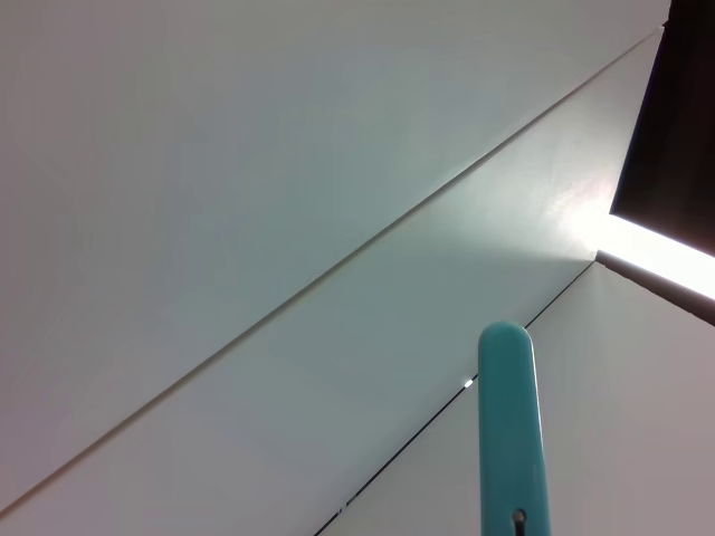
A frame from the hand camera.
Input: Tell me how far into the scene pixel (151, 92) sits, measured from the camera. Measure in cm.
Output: 33.8 cm.
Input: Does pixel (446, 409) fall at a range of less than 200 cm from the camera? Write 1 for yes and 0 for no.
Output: 1
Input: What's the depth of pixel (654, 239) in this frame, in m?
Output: 2.749 m.
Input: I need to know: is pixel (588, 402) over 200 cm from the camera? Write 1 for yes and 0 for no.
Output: 0
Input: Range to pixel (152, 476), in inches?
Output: 20.1 in.
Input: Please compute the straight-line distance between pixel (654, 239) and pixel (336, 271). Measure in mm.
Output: 2533 mm.
